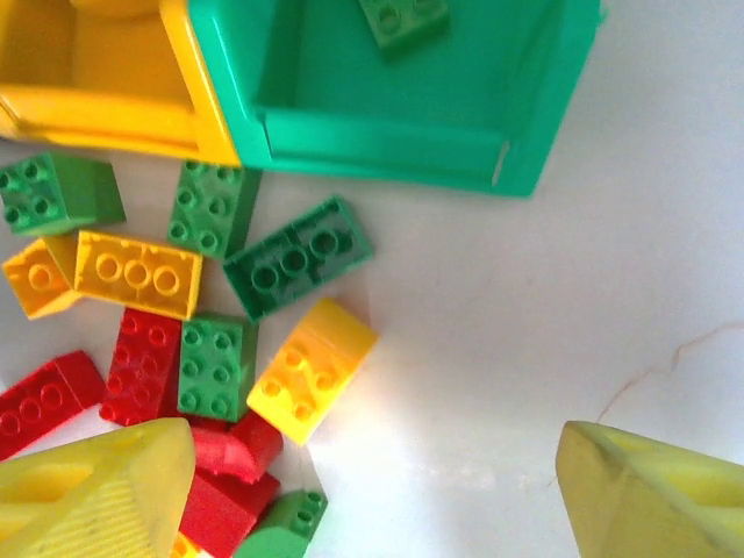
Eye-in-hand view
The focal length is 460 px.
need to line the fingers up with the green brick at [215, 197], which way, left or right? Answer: left
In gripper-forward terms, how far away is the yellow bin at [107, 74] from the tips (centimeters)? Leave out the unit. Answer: 18.1
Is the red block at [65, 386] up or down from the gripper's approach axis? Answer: down
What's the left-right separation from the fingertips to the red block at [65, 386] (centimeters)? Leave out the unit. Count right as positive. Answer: -15.9
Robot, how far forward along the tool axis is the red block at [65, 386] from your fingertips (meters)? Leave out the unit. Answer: 0.113
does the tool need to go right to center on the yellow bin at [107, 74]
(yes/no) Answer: no
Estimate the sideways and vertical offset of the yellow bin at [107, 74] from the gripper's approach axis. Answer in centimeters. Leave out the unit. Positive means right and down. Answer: -13.6, -6.2
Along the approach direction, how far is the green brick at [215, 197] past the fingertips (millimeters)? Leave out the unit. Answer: 131
